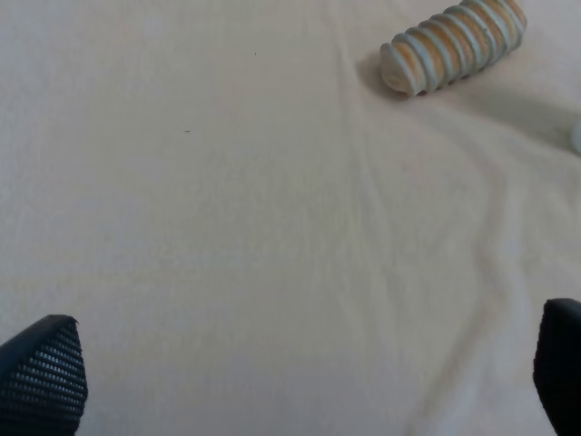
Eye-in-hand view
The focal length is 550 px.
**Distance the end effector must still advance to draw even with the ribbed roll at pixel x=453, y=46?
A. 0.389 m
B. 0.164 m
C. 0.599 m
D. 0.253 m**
A

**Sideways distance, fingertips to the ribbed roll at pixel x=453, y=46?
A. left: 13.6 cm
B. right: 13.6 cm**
B

